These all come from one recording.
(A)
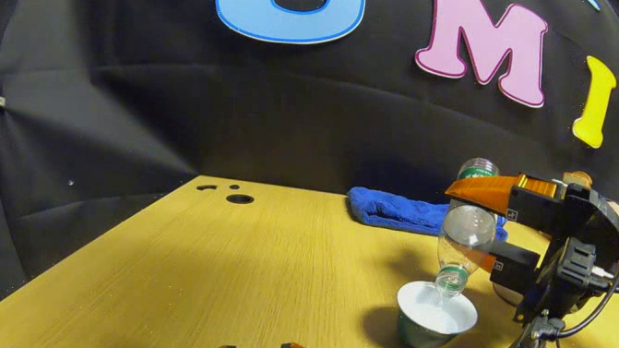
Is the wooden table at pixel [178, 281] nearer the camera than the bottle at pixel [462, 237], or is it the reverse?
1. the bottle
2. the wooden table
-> 1
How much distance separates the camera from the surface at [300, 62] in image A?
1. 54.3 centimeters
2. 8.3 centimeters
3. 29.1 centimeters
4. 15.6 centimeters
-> 1
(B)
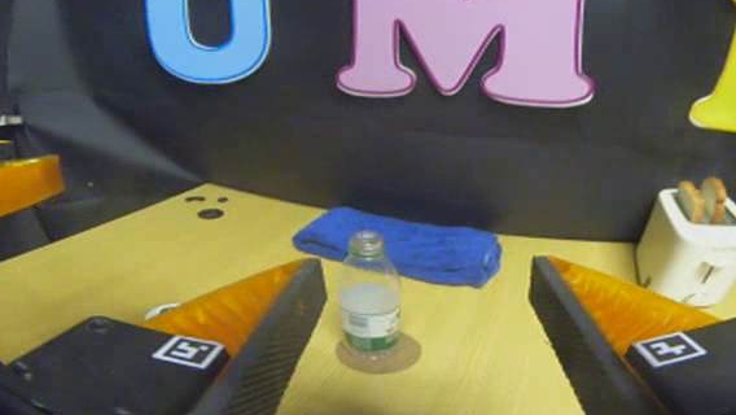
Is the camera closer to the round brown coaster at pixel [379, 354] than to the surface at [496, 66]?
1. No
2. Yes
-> 2
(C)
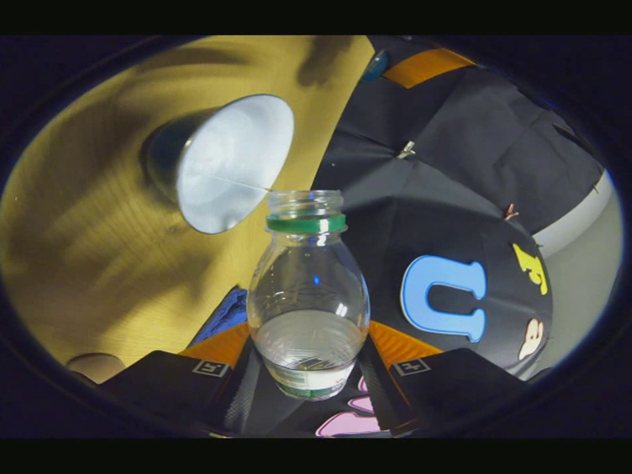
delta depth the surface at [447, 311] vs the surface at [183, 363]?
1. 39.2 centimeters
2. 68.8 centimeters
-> 1
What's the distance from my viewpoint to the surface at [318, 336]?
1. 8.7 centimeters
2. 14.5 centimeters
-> 1
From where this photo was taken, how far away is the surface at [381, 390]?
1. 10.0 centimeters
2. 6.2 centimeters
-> 2
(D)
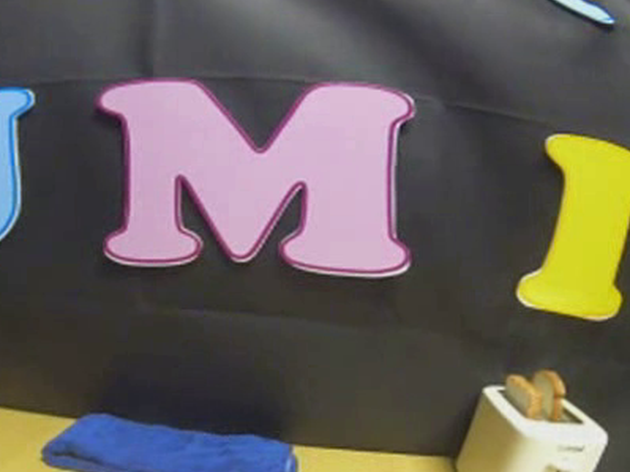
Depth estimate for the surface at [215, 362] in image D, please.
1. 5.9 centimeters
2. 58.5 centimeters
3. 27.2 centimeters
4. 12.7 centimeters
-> 2
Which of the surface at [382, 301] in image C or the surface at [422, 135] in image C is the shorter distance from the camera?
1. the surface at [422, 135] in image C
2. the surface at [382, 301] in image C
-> 2
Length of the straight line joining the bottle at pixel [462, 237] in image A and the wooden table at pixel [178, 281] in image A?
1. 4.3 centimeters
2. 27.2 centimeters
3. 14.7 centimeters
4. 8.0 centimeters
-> 2
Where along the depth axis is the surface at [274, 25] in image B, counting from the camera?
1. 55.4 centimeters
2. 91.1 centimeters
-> 1
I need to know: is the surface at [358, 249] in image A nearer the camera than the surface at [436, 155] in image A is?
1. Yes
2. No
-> 1
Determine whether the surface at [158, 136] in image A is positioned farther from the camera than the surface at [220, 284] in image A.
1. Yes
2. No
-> 1
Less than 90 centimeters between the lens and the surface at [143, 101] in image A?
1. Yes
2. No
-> 1
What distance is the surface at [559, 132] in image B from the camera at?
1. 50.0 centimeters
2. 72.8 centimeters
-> 1
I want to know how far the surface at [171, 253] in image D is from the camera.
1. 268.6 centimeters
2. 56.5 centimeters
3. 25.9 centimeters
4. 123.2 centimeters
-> 2
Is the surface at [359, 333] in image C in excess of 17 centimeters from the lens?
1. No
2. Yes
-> 1
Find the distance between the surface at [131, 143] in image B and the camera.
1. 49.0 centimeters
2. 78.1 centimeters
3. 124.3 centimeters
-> 2
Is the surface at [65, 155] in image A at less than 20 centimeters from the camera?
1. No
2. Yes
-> 1
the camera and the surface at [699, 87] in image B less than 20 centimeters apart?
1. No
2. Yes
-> 1
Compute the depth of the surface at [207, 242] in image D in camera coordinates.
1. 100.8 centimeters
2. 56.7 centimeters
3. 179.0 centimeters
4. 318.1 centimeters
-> 2
